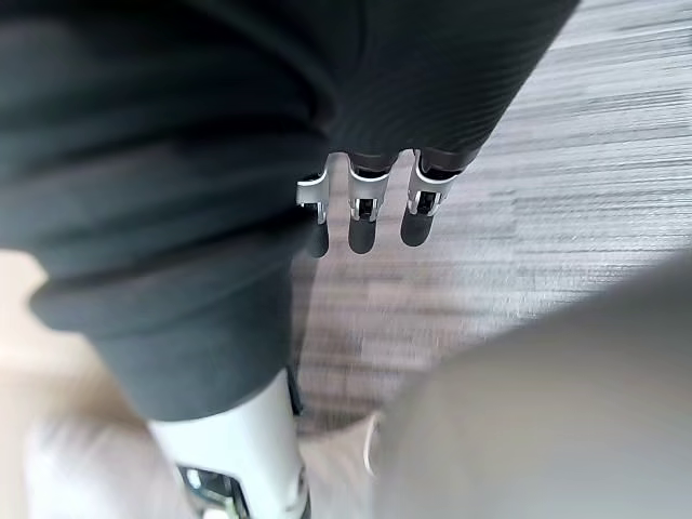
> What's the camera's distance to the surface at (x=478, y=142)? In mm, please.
98 mm.
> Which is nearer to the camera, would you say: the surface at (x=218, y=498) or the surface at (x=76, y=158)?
The surface at (x=76, y=158).
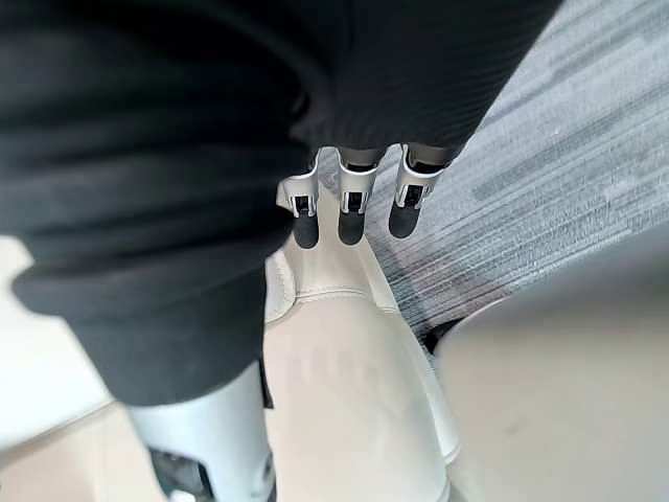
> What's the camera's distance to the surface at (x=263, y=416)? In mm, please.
75 mm.
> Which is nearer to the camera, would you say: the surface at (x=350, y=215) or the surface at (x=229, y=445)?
The surface at (x=229, y=445).
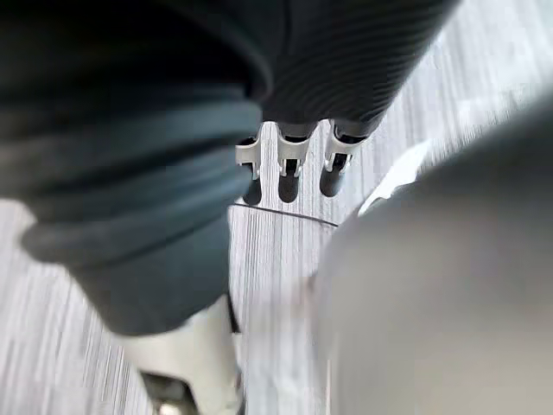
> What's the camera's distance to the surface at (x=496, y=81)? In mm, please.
497 mm.
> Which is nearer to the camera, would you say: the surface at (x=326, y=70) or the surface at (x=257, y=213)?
The surface at (x=326, y=70).
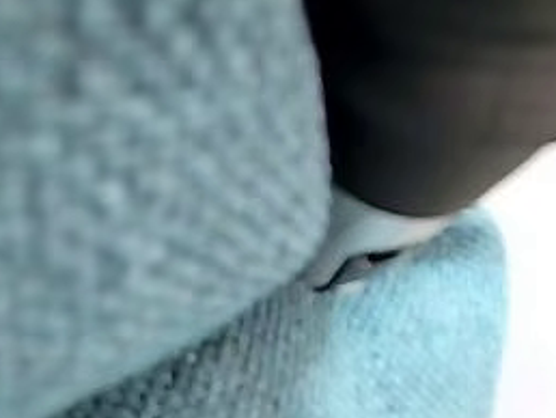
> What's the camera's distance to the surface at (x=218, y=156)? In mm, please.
62 mm.
